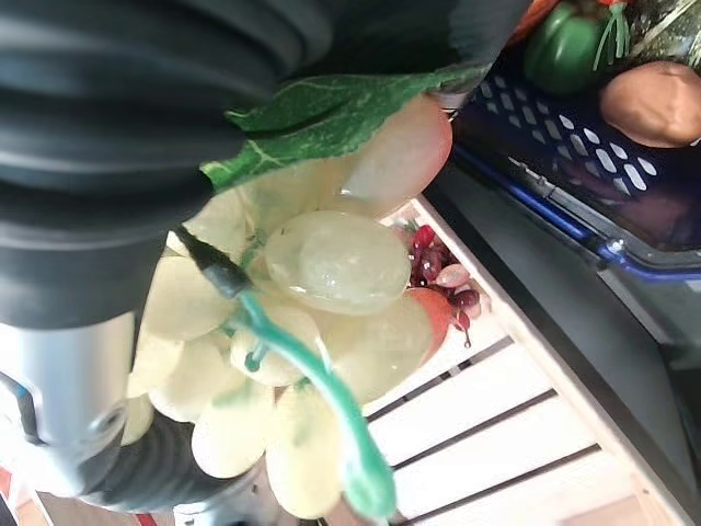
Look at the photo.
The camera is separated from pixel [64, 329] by 69 mm.
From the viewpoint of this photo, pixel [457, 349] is 442 mm away.
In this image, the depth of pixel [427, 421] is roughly 472 mm.
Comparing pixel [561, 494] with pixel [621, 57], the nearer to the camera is pixel [621, 57].
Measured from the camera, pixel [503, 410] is 432 mm away.
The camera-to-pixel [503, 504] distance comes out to 446 mm.
